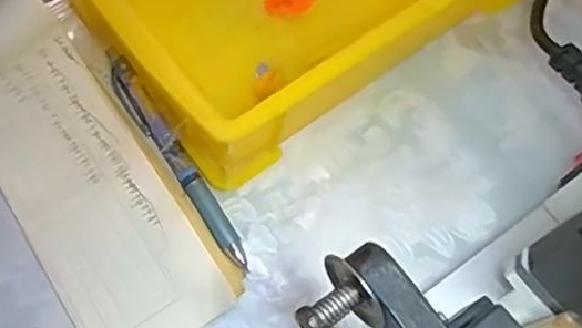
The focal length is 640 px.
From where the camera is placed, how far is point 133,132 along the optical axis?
1.114 ft

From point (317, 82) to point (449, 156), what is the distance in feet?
0.36

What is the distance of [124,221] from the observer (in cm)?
31.8

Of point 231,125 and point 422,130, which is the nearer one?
point 231,125

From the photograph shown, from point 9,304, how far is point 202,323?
0.309ft

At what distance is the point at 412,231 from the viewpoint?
34.3cm

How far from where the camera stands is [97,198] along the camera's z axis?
0.32 m

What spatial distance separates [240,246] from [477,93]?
161mm

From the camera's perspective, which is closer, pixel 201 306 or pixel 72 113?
pixel 201 306

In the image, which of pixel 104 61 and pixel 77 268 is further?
pixel 104 61

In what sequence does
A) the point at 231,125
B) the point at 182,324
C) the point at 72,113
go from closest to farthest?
the point at 231,125 < the point at 182,324 < the point at 72,113

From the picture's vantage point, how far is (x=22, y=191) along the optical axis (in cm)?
32.1

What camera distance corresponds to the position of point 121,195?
1.056ft

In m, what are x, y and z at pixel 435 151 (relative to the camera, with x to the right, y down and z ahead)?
(0.075, -0.008, 0.365)

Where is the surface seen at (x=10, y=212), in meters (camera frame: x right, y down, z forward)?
(-0.145, 0.026, 0.318)

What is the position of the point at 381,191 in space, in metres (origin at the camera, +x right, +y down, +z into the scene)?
(0.045, 0.013, 0.353)

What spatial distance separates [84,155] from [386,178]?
16.0 centimetres

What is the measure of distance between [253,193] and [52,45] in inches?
5.55

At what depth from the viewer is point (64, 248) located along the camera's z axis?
31.2cm

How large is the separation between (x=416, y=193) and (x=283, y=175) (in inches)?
2.70

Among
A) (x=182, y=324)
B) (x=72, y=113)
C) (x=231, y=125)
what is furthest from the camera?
(x=72, y=113)

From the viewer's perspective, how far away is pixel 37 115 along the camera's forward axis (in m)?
0.34

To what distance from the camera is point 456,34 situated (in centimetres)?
39.4
